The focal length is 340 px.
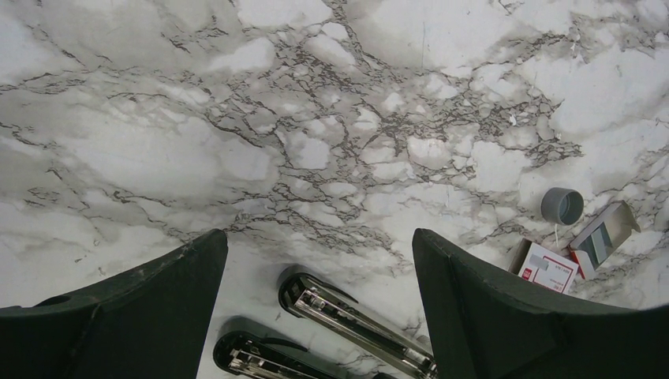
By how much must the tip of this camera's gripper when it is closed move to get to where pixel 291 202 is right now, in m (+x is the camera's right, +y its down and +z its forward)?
(-0.024, -0.013, 0.083)

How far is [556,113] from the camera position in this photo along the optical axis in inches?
11.63

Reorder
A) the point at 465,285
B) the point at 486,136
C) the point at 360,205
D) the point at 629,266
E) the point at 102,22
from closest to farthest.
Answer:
the point at 465,285 → the point at 102,22 → the point at 360,205 → the point at 486,136 → the point at 629,266

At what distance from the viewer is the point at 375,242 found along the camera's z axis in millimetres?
257

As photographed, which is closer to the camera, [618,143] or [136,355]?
[136,355]

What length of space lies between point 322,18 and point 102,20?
124 mm

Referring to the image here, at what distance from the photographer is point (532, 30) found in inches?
10.76

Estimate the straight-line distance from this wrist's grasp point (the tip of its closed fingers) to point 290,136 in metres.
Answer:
0.097

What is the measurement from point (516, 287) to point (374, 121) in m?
0.176

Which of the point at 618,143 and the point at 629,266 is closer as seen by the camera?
the point at 618,143

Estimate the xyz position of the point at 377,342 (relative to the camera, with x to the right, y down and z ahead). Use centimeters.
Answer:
(2.8, 10.6, 24.2)

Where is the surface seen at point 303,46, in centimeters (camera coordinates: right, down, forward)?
(-2.2, -9.4, 21.8)

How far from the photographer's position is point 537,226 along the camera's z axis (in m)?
0.309

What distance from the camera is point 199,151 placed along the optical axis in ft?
0.683

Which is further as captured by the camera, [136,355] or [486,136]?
[486,136]

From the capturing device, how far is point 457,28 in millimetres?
251

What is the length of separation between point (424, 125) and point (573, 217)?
6.60 inches

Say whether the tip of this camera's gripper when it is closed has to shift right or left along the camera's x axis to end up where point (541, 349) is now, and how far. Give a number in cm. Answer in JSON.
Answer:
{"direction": "right", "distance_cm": 4.4}

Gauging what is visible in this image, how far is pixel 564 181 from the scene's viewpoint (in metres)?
0.311

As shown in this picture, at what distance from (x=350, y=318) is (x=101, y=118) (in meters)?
0.194

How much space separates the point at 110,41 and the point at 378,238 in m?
0.208

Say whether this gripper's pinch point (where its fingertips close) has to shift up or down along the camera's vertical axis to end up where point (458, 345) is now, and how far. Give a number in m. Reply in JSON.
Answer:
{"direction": "down", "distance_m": 0.025}

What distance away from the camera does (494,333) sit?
7.7 cm

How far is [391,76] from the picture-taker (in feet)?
0.789

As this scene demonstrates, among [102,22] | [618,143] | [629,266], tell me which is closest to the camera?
[102,22]

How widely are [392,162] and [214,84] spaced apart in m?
0.131

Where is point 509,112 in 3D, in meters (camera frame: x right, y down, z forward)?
(0.141, -0.066, 0.279)
